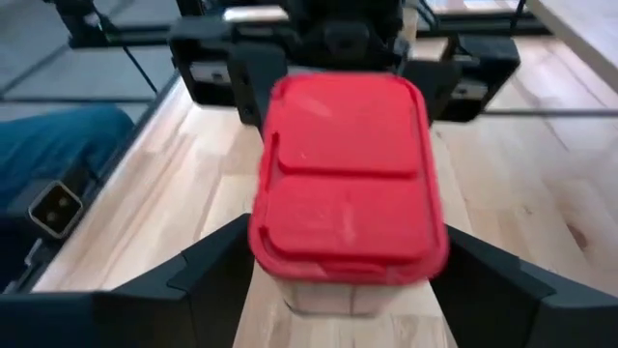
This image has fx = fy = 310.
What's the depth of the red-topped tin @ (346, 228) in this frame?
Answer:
approximately 7.3 centimeters
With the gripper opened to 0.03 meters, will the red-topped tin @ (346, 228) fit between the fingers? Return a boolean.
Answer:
false
